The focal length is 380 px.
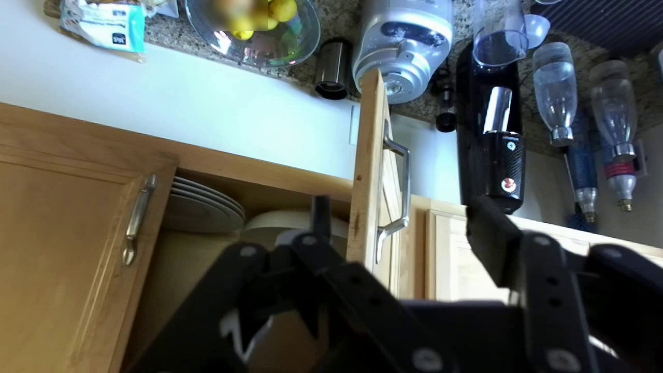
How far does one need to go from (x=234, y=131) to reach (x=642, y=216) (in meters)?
1.12

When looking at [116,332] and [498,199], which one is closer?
[116,332]

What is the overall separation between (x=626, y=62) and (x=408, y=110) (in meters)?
0.55

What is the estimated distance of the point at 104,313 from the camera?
46.4cm

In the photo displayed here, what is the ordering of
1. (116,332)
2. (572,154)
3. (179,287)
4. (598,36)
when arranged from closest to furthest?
1. (116,332)
2. (179,287)
3. (598,36)
4. (572,154)

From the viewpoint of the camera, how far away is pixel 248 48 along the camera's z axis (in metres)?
0.91

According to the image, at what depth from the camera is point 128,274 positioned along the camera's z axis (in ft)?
1.57

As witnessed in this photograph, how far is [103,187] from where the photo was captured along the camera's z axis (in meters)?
0.51

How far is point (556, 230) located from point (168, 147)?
0.72 meters

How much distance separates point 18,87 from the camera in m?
0.82

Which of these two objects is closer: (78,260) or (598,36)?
(78,260)

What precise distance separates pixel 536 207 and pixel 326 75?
0.77 metres

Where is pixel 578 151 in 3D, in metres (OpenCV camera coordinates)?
(0.723, -0.107, 1.122)

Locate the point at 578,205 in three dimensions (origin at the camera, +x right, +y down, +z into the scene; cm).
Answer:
(73.7, 5.5, 114.7)

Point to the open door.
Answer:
(363, 171)

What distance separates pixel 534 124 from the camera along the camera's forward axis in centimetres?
118.7

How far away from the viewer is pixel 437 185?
3.577 ft

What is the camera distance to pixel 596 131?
1.11 metres
